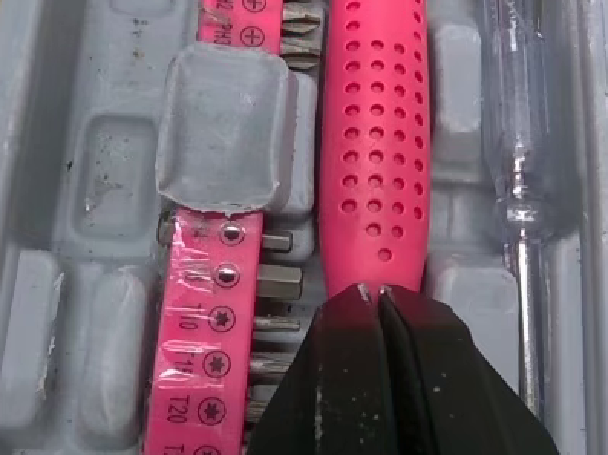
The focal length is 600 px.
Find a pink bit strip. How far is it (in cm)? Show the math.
Pixel: (222, 299)
Opposite edges: (156, 342), (248, 351)
Apparent size = √((248 - 156)² + (351 - 342)²) = 92 px
True size ≈ 1.5 cm
Distance from the camera = focal length · true size / apparent size = 600 · 1.5 / 92 = 9.8 cm
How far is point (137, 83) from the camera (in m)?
0.120
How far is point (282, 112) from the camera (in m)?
0.111
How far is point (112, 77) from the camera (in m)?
0.119
